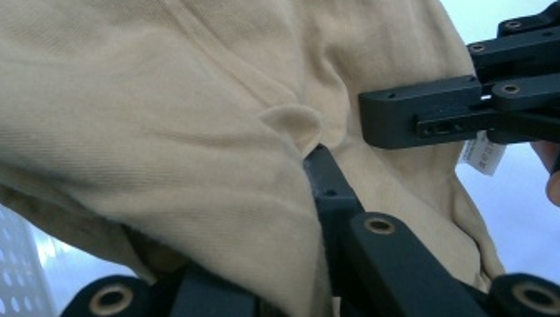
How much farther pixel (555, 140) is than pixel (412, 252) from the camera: 2 in.
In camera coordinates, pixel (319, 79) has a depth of 5 in.
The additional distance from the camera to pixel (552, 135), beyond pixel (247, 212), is 2 in.
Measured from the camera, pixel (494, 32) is 18 in away.
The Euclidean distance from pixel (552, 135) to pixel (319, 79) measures 3 in.
